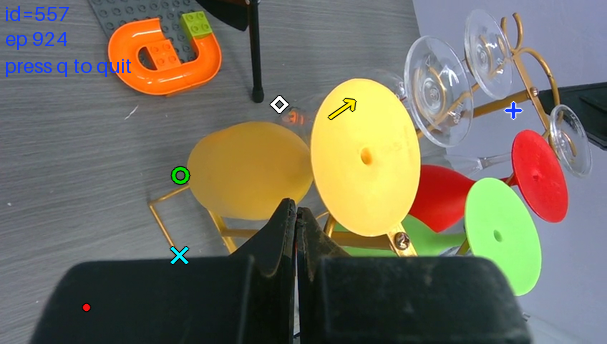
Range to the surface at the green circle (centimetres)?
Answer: 42.2cm
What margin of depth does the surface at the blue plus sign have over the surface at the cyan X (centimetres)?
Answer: 27.6cm
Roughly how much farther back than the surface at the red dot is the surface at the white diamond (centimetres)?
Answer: 49.2cm
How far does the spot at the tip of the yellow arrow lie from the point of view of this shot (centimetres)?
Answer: 14.6cm
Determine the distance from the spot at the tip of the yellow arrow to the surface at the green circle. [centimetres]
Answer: 33.9cm
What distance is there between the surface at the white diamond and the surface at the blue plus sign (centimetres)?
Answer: 53.6cm
